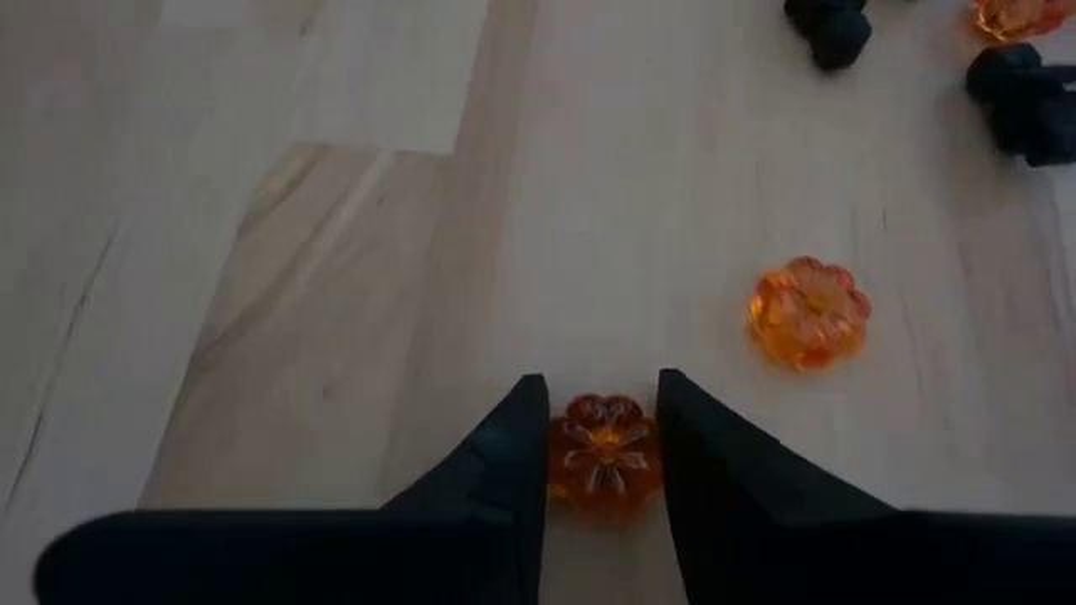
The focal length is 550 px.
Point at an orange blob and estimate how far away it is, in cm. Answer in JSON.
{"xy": [809, 308], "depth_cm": 10.3}
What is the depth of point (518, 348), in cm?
10.8
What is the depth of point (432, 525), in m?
0.036
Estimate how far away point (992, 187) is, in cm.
12.1
